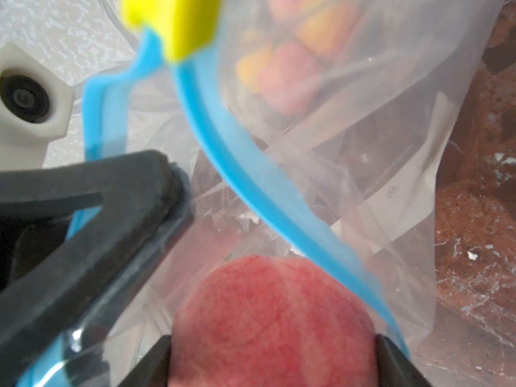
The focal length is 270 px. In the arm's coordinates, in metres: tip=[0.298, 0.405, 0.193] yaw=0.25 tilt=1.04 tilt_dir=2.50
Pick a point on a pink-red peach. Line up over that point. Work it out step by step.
Pink-red peach: at (270, 345)
Where the gripper would land: (273, 346)
Offset right in the image ≈ 0.015 m
Offset up in the image ≈ 0.006 m
Image right, in the arm's axes = (cos(yaw), sin(yaw)) = (cos(0.25), sin(0.25)) = (0.969, 0.247)
Image up, in the arm's axes = (-sin(yaw), cos(yaw)) = (-0.247, 0.969)
Move = offset right × image right + offset up × image up = 0.015 × (0.969, 0.247) + 0.006 × (-0.247, 0.969) = (0.013, 0.010) m
New position = tip + move = (0.298, 0.405) + (0.013, 0.010) = (0.311, 0.415) m
Length of the move = √(0.013² + 0.010²) = 0.016 m
Lined up before moving (within 0.02 m)? 0.016 < 0.02, so yes
